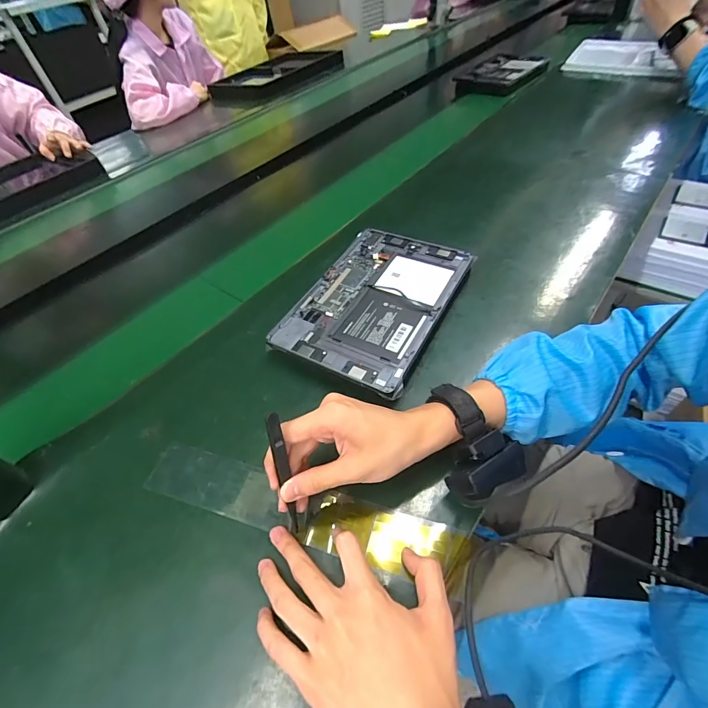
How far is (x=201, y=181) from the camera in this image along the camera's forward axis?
1.310 meters

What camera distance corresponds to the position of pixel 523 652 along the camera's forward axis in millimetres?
378

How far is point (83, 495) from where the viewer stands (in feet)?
1.159

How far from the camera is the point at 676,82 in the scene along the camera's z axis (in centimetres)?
90.6

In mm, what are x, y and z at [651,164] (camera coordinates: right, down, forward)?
(536, -341, 660)

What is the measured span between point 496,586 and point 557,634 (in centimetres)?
8.9

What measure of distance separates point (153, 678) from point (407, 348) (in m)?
0.347

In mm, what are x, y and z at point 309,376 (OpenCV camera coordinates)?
(-52, 27, 432)

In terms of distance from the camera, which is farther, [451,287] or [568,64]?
[568,64]

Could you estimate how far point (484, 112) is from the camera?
0.917 m

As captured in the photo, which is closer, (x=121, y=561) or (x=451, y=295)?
(x=121, y=561)

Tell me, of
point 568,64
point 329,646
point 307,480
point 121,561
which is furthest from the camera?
point 568,64

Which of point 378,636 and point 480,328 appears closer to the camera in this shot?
point 378,636

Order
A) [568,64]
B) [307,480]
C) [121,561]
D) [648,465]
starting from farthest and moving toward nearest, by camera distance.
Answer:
[568,64]
[648,465]
[121,561]
[307,480]

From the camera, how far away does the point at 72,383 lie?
1.820ft

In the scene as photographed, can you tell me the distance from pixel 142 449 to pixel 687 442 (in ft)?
2.003

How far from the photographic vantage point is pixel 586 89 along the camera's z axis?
3.090 feet

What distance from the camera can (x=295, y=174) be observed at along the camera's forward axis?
3.323 ft

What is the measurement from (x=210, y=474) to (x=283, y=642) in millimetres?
164

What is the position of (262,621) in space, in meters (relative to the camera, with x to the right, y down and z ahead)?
(-0.067, 0.195, 0.267)

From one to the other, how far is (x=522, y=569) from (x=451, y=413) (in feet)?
0.986

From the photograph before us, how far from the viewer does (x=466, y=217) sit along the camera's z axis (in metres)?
0.611

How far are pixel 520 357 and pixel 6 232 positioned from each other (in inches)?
43.52
